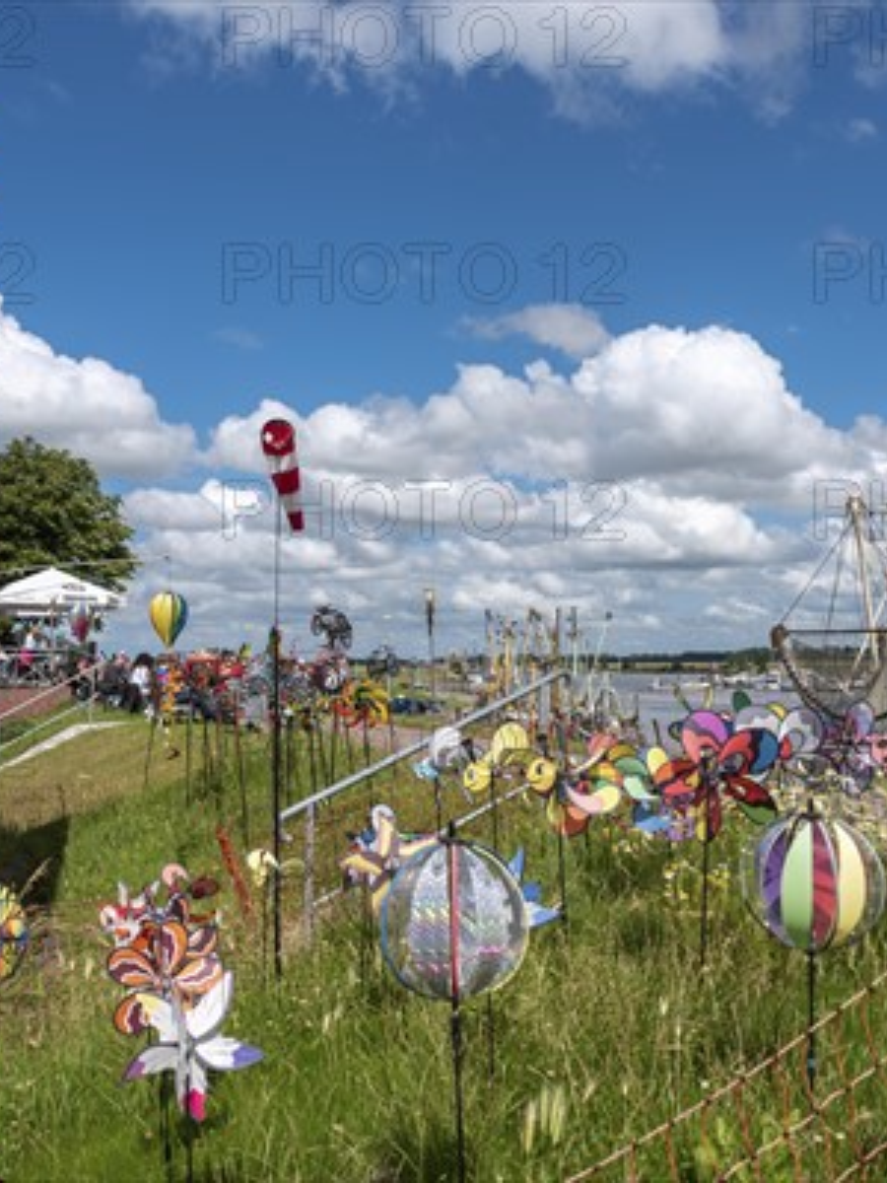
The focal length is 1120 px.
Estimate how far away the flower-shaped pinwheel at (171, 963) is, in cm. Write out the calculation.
Endpoints: (106, 966), (222, 966)
Physical size ≈ 33.7 cm
Apparent size = 222 − 106 = 116 px
Depth = focal length × physical size ÷ apparent size = 1120 × 33.7 ÷ 116 = 325.4 cm
